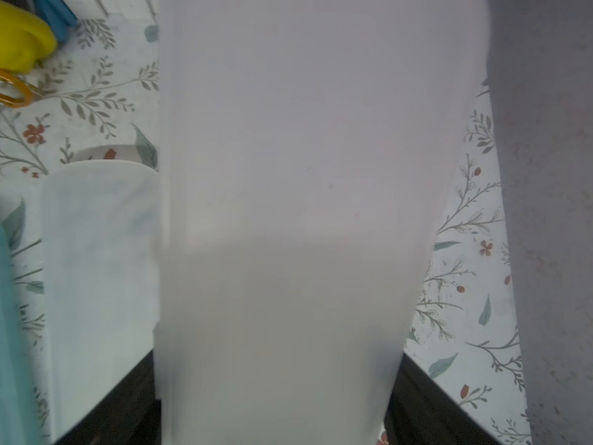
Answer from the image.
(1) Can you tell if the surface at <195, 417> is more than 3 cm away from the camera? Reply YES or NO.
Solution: YES
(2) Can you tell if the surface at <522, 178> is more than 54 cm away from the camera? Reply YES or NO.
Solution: NO
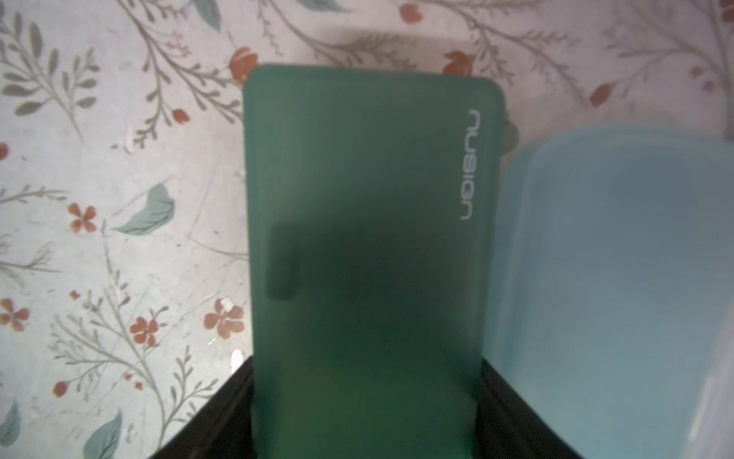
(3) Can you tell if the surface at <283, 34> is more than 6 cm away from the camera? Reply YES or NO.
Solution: YES
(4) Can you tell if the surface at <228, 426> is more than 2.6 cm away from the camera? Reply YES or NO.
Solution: YES
